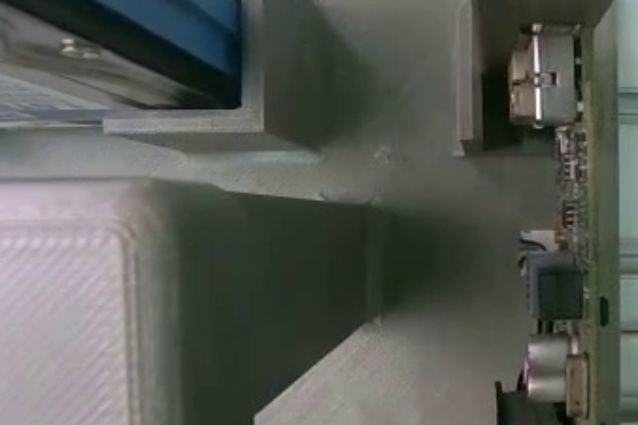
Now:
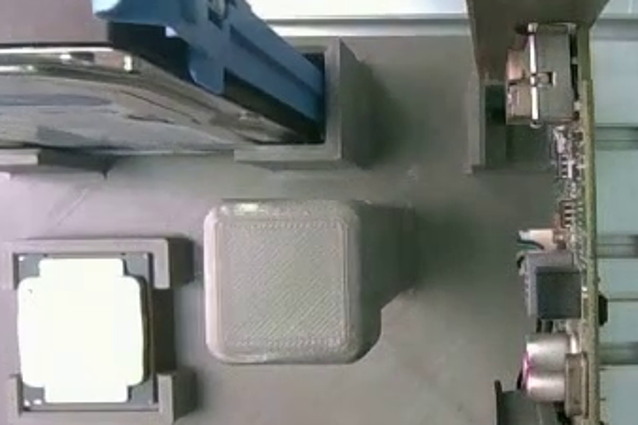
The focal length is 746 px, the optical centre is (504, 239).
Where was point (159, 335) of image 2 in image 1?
hidden
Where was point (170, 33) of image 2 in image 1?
out of view
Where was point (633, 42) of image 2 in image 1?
out of view
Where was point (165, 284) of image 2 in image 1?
hidden
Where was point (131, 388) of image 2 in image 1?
out of view
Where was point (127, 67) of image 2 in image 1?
out of view
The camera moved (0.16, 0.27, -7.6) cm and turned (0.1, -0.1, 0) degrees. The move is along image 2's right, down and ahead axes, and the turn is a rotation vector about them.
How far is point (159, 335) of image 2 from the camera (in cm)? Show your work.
Match in image 1: hidden, so can't triangulate
Depth: about 25.9 cm
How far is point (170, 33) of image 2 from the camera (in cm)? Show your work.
Match in image 1: out of view, so can't triangulate
Depth: about 12.2 cm
